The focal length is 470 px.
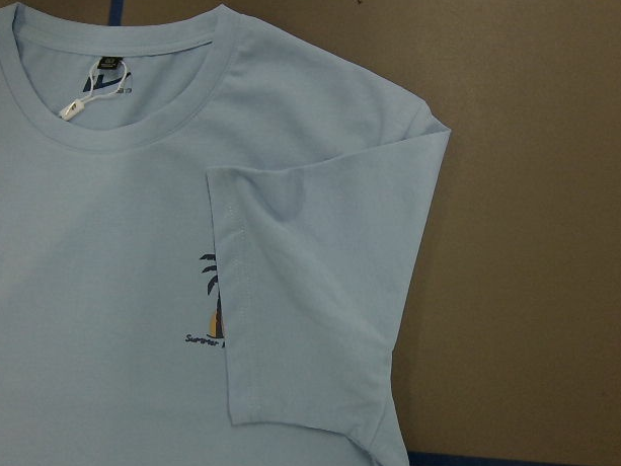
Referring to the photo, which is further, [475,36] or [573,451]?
[475,36]

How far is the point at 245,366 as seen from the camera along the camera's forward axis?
32.4 cm

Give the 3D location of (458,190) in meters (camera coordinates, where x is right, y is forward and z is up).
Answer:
(0.104, 0.330, 0.030)

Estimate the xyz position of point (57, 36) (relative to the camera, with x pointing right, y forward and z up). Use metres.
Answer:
(-0.194, 0.359, 0.150)

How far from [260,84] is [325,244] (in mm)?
128

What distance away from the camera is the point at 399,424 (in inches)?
12.46

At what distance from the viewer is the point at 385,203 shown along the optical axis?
32.8 centimetres

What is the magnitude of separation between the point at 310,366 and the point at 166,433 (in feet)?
0.362

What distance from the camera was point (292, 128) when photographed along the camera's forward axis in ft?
1.117

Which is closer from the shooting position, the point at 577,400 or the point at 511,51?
the point at 577,400

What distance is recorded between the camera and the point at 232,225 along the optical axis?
0.335 m

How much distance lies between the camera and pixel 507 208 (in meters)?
0.326

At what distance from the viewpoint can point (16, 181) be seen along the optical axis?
350 mm

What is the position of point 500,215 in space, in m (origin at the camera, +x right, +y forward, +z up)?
(0.133, 0.326, 0.012)

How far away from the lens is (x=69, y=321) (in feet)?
1.106

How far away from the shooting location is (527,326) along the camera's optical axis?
1.040ft

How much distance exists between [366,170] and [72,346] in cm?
24.4

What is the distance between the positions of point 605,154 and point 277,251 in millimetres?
239

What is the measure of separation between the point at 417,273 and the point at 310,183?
98 mm

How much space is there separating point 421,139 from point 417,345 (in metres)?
0.143
